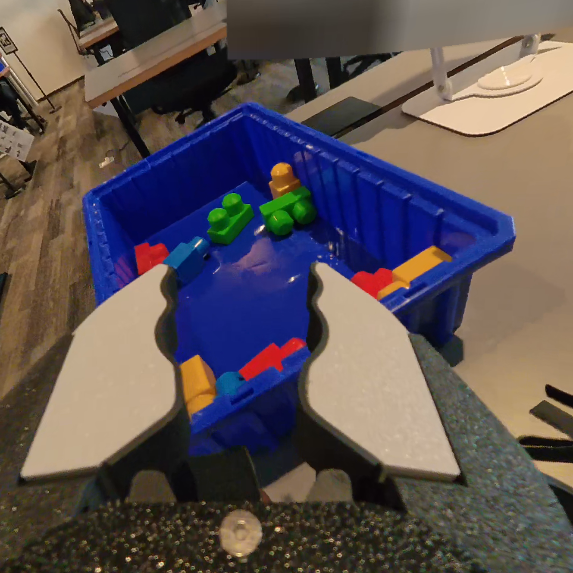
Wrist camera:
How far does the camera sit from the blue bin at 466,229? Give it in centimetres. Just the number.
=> 25.0
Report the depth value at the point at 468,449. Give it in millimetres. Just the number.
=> 70
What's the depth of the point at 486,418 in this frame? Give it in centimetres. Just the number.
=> 7.8
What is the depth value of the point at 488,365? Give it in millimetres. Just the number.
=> 279
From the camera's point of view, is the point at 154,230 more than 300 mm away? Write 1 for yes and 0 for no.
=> 1
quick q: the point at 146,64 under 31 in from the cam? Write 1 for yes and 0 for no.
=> 0
